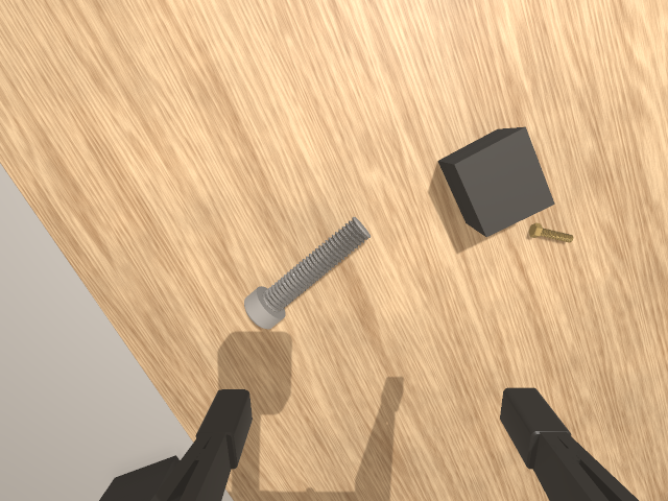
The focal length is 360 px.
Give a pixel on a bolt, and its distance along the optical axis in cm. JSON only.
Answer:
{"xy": [547, 233], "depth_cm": 21.3}

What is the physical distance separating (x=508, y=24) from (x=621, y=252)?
14.9 centimetres

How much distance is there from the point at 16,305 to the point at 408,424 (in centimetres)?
153.6

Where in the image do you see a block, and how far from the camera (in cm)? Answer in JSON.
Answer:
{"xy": [497, 181], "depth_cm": 17.9}

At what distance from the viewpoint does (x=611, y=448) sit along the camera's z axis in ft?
0.87

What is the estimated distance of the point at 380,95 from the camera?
199mm

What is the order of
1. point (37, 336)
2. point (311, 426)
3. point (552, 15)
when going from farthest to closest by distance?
1. point (37, 336)
2. point (311, 426)
3. point (552, 15)

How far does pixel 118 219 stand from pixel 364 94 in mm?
165

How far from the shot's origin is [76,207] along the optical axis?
222 millimetres

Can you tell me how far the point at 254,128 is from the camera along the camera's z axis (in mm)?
206

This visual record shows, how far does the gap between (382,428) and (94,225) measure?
0.24 metres

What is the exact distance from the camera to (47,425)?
1.41 meters

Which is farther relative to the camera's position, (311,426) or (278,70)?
(311,426)

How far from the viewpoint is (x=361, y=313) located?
0.780 feet

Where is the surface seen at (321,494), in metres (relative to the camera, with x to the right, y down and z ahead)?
(-0.009, 0.190, 0.283)

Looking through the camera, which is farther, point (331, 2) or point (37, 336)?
point (37, 336)

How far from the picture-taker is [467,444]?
26.6 cm

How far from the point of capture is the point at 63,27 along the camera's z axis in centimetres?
19.3

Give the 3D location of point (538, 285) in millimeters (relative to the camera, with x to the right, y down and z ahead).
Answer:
(129, 22, 229)
